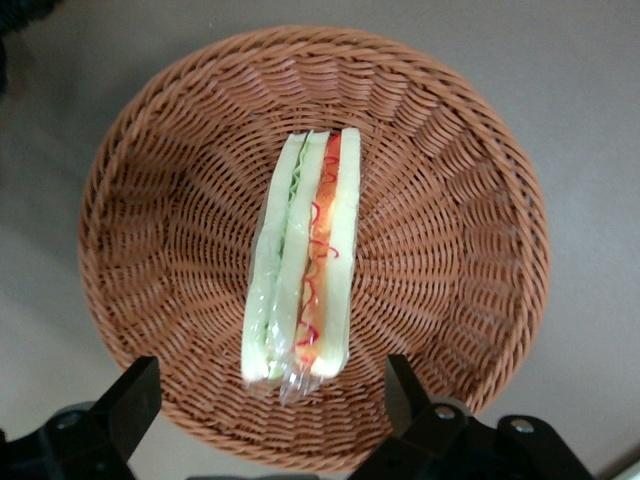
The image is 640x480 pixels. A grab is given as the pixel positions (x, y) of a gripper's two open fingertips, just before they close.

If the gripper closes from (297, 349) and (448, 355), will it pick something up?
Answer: No

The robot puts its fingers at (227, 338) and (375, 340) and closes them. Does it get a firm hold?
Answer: Yes

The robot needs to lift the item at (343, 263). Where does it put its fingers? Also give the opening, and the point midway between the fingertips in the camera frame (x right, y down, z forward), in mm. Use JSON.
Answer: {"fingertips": [[221, 294], [381, 302]], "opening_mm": 80, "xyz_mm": [-12, 26, 194]}

